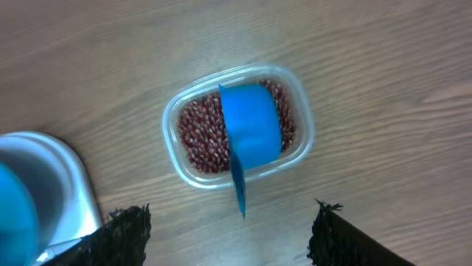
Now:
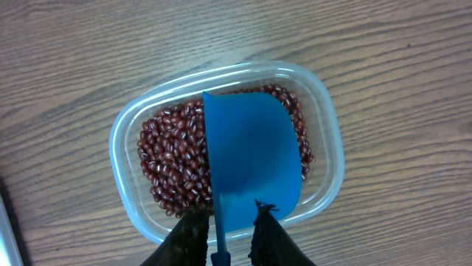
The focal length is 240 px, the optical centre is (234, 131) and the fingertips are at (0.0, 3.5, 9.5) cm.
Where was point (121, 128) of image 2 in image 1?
[167, 113]
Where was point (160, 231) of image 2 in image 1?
[196, 181]
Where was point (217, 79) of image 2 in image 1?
[226, 77]
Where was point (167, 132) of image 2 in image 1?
[195, 116]
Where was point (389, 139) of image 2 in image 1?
[358, 114]
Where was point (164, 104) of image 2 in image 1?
[192, 97]
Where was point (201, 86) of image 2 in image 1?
[216, 83]
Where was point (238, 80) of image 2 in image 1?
[241, 77]
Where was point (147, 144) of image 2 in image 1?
[183, 124]
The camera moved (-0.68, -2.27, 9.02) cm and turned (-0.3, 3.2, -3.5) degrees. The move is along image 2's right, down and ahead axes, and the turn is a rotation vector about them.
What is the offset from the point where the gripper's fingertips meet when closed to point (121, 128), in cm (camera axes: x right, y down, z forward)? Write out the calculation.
Same point in image 1: (167, 113)
Lens distortion: small
Without the rotation = (167, 113) rotated by (0.3, -3.2, 3.5) degrees = (154, 107)
Shift in x = 154 − 121 = 33 px
Pixels from centre = 154 − 234 = -80 px
Depth = (focal length × move right − pixels from centre × move ahead) / shift = (240 × (-0.68) − (-80) × 9.02) / 33 = (-163.2 − (-721.6)) / 33 = 558.4 / 33 = 16.9 cm
Right of the camera = (x − centre x) × depth / focal length = (121 − 234) × 16.9 / 240 = -8.0 cm
Down from the camera = (y − centre y) × depth / focal length = (128 − 131) × 16.9 / 240 = -0.2 cm
Offset = (right, down, depth) − fingertips = (-8.0, -0.2, 16.9) − (0.0, 3.5, 9.5) = (-8.0, -3.7, 7.4) cm
Would closing now pinch that exact spot? no
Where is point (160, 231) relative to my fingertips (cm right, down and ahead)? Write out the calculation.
Same point in image 1: (196, 181)
Lens distortion: small
Without the rotation = (196, 181) rotated by (0.3, -3.2, 3.5) degrees = (179, 177)
Shift in y = 177 − 231 = -54 px
Pixels from centre = 177 − 131 = 46 px
Depth = (focal length × move down − pixels from centre × move ahead) / shift = (240 × (-2.27) − 46 × 9.02) / (-54) = (-544.8 − 414.92) / (-54) = -959.72 / (-54) = 17.8 cm
Right of the camera = (x − centre x) × depth / focal length = (160 − 234) × 17.8 / 240 = -5.5 cm
Down from the camera = (y − centre y) × depth / focal length = (231 − 131) × 17.8 / 240 = 7.4 cm
Offset = (right, down, depth) − fingertips = (-5.5, 7.4, 17.8) − (0.0, 3.5, 9.5) = (-5.5, 3.9, 8.3) cm
Would closing now pinch that exact spot? no
